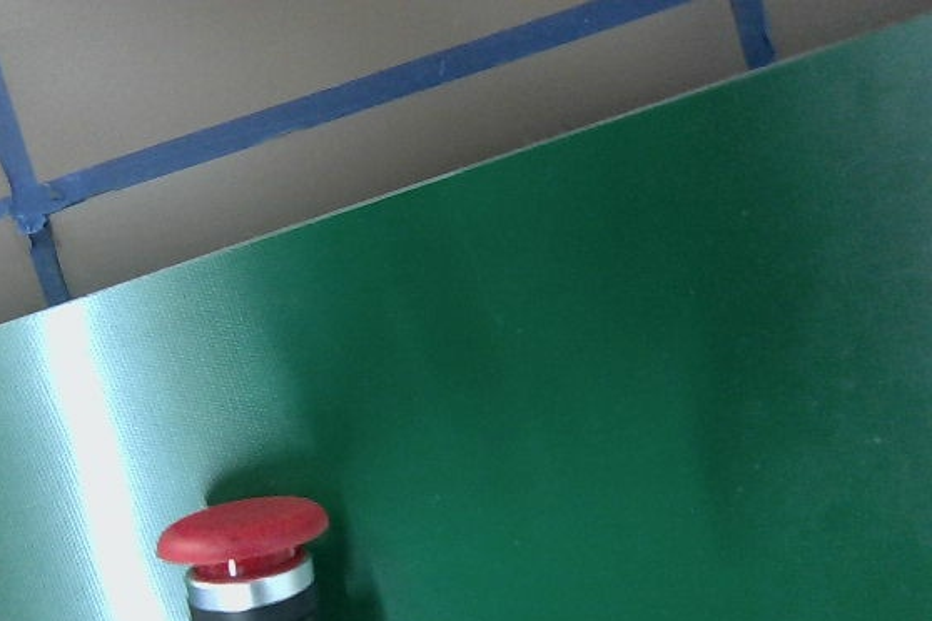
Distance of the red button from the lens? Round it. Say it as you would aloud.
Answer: Seven inches
